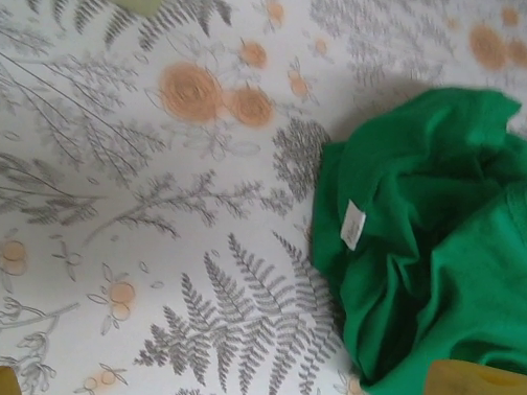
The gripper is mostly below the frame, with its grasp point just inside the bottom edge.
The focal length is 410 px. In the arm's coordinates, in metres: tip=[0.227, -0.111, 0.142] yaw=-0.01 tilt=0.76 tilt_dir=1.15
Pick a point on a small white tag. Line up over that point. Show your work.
Small white tag: at (354, 216)
Going straight down, the gripper lands at: (132, 353)
Gap right in the picture ≈ 0.115 m
Gap up in the picture ≈ 0.071 m
Picture right, in the arm's axes = (cos(yaw), sin(yaw)) = (cos(-0.01), sin(-0.01)) = (1.000, -0.010)
Picture up, in the arm's axes = (-sin(yaw), cos(yaw)) = (0.010, 1.000)
Move = gap right × picture right + gap up × picture up = 0.115 × (1.000, -0.010) + 0.071 × (0.010, 1.000) = (0.116, 0.070) m
Goal = tip + move = (0.227, -0.111) + (0.116, 0.070) = (0.343, -0.041) m
Length of the move = √(0.116² + 0.070²) = 0.135 m
Lined up to begin with (within 0.02 m)? 0.135 ≥ 0.02, so no
